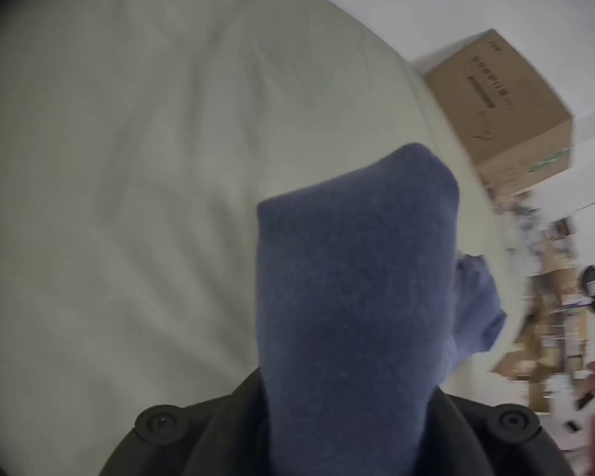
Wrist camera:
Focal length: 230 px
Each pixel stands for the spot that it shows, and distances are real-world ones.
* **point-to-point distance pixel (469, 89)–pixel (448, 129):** 27.2 cm
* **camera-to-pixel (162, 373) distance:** 9.8 cm
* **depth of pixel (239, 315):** 13.1 cm
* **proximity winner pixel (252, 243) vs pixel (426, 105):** Pixel (252, 243)
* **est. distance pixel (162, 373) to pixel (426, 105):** 90.0 cm
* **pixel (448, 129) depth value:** 71.3 cm
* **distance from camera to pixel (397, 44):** 72.7 cm
